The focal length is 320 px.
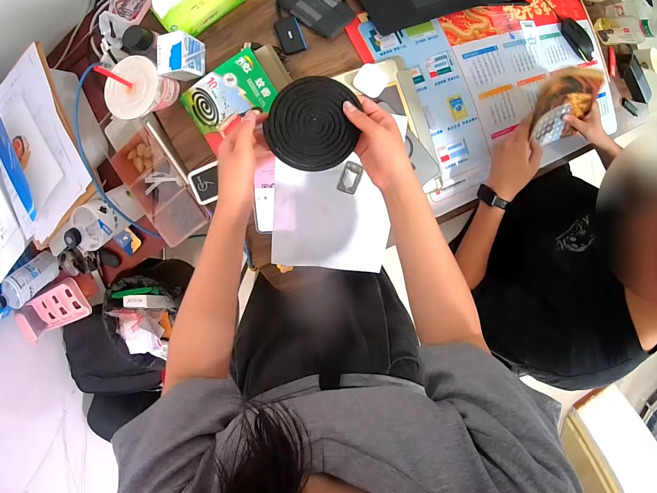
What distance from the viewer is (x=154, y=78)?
1.151 ft

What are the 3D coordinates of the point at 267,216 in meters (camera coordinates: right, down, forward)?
(-0.107, -0.054, 0.554)

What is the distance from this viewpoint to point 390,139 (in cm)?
35.3

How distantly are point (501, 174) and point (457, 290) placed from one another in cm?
24.8

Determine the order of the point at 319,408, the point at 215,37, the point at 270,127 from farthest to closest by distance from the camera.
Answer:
the point at 215,37 → the point at 270,127 → the point at 319,408

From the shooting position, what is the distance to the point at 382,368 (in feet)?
1.427

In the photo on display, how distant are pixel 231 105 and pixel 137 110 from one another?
0.493 ft

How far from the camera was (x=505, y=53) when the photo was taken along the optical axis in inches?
17.94

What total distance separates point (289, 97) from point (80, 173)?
1.171 ft

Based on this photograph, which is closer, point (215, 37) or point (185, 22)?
point (185, 22)

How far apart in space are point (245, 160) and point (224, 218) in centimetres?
7.0

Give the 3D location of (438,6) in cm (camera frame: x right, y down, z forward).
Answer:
(19.6, -41.8, 41.2)

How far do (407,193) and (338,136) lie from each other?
0.368 feet

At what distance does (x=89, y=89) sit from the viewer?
0.484 meters

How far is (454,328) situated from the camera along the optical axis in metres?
0.349

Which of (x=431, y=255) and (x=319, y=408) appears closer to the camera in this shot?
(x=319, y=408)

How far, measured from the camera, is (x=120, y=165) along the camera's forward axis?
1.731 feet

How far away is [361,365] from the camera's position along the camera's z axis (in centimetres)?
42.9

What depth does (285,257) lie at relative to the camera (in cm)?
58.8

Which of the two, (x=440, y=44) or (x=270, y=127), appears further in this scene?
(x=440, y=44)

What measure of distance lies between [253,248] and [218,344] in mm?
275

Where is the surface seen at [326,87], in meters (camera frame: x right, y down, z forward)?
(-0.001, -0.197, 0.359)

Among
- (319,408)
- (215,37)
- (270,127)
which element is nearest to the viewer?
(319,408)
